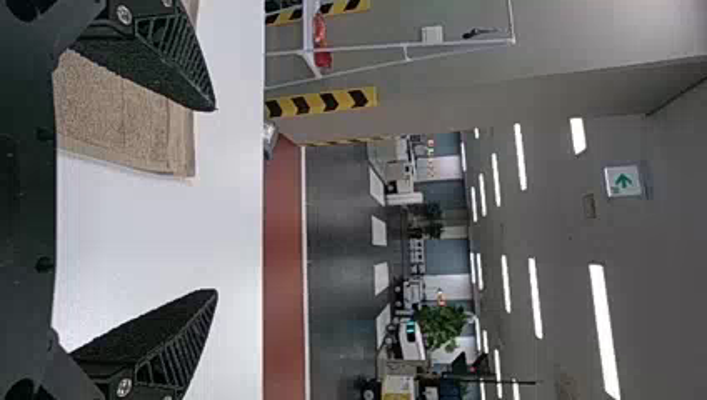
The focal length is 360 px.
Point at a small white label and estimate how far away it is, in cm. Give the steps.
Pixel: (622, 177)
Endpoints: (622, 167), (624, 195)
Apparent size = √((624 - 622)² + (195 - 167)²) = 28 px
Physical size ≈ 21.5 cm
Depth = focal length · physical size / apparent size = 360 · 21.5 / 28 = 276.4 cm
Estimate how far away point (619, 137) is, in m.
3.027
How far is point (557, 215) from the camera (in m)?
4.668
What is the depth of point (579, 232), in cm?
401.1
